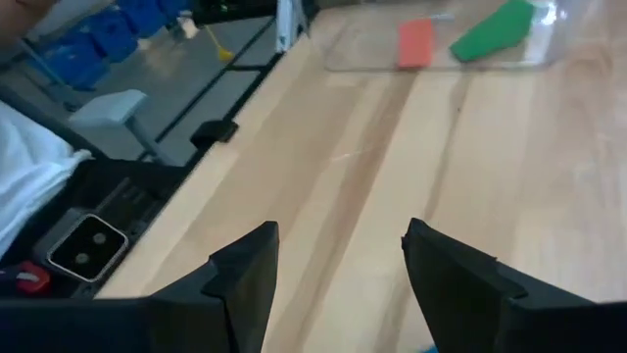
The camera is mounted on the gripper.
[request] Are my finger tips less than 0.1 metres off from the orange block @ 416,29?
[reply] No.
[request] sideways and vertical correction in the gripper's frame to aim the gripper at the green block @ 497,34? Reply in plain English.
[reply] Aligning the claw with the green block @ 497,34 in the tool frame takes 151 millimetres right and 76 millimetres up.
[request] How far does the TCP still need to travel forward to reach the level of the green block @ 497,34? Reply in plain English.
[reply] Along the tool axis, the green block @ 497,34 sits beyond the tool tip by 211 millimetres.
